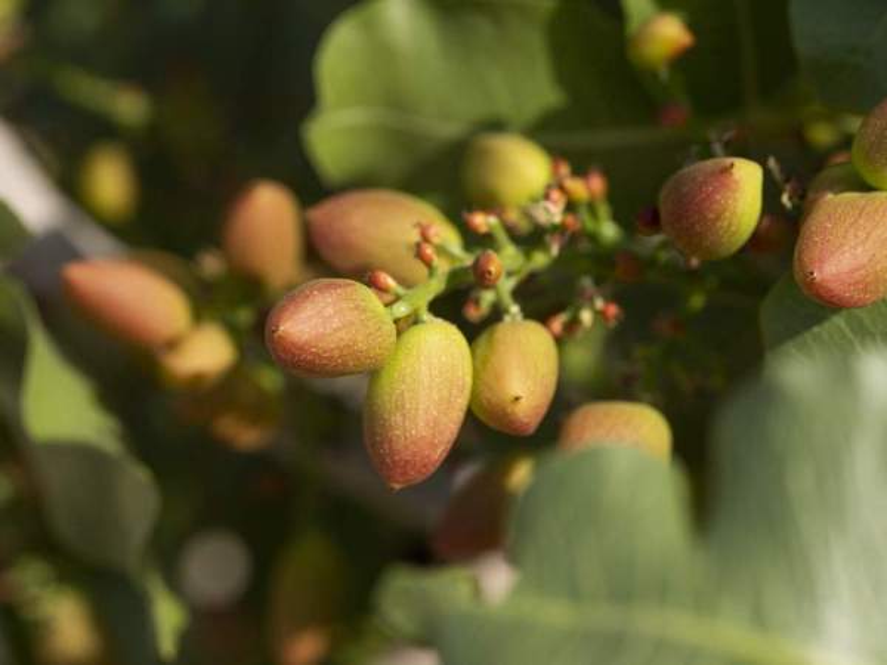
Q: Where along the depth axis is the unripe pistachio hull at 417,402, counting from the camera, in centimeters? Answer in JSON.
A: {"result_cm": 30.2}
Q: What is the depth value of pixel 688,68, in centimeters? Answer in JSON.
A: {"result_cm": 37.1}
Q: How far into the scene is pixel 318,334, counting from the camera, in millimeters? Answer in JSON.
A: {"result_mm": 299}
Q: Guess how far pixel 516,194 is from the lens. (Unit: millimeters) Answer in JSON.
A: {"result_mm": 353}
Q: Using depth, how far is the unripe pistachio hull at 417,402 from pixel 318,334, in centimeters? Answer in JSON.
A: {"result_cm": 1.6}
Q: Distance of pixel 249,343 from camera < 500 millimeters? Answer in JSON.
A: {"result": true}
